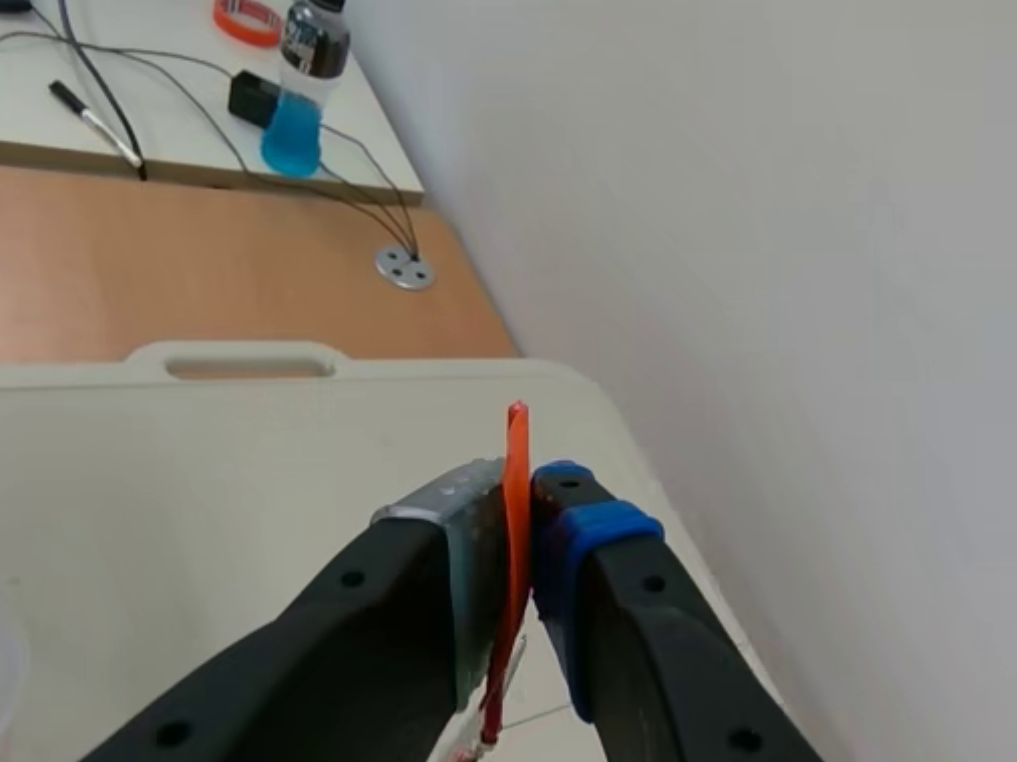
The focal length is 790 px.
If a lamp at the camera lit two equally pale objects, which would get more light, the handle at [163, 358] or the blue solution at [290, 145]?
the handle

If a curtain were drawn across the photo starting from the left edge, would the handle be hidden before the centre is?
yes

